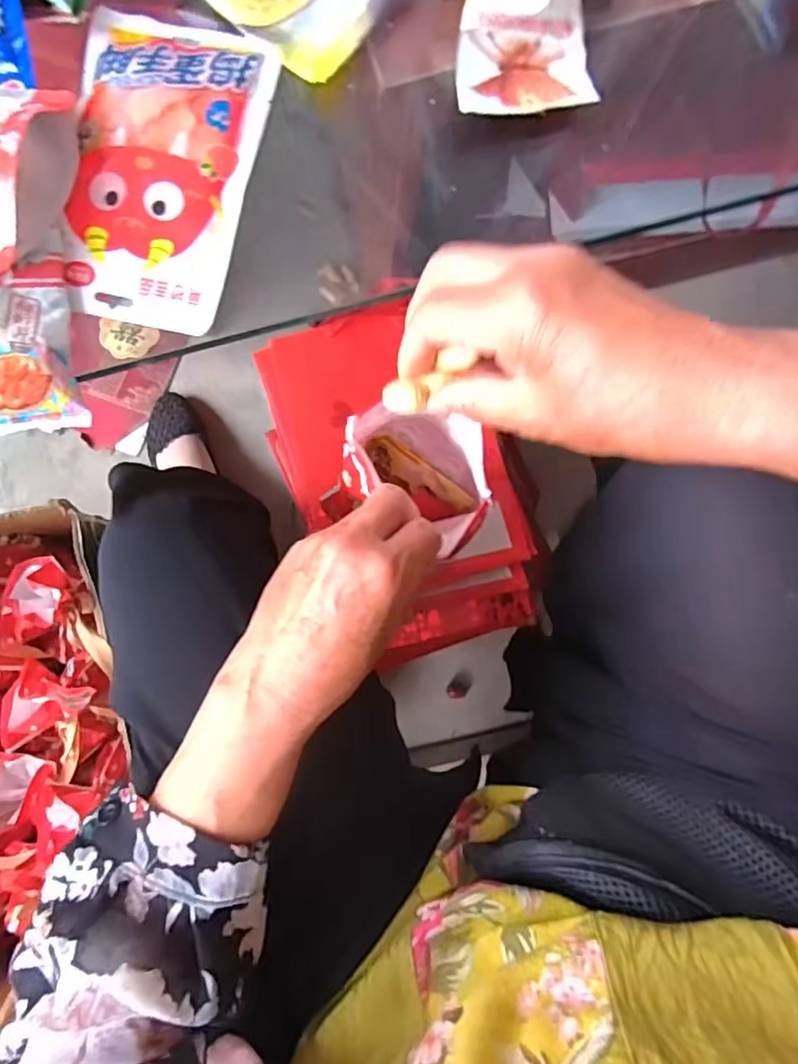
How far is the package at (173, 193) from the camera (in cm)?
33.7
